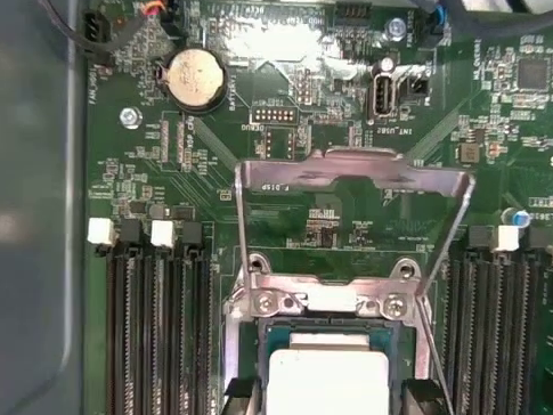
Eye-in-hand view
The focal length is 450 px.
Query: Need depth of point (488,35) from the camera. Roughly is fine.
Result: It's 15cm away.
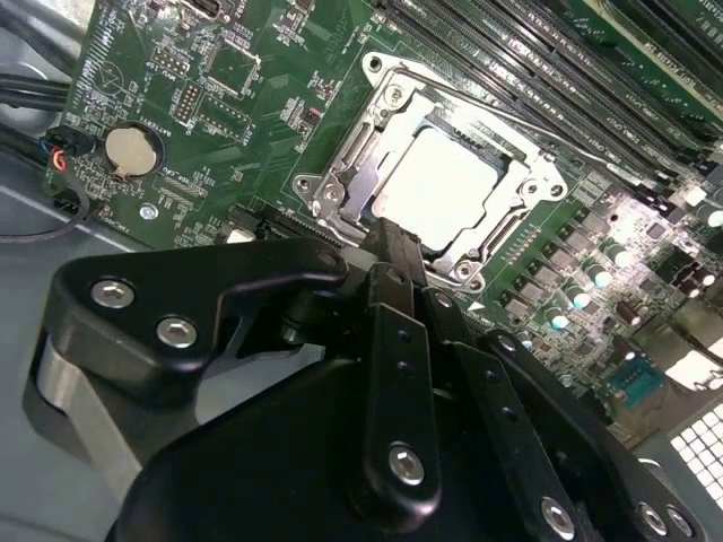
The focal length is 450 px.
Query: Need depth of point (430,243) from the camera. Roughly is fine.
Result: It's 20cm away.
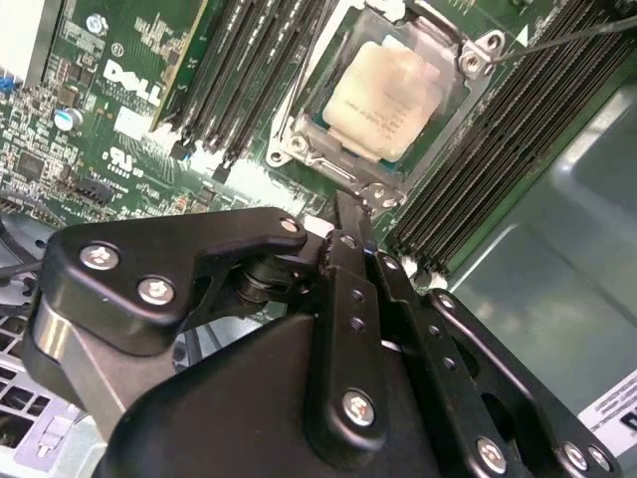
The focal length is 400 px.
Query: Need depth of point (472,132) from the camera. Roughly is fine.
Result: It's 19cm away.
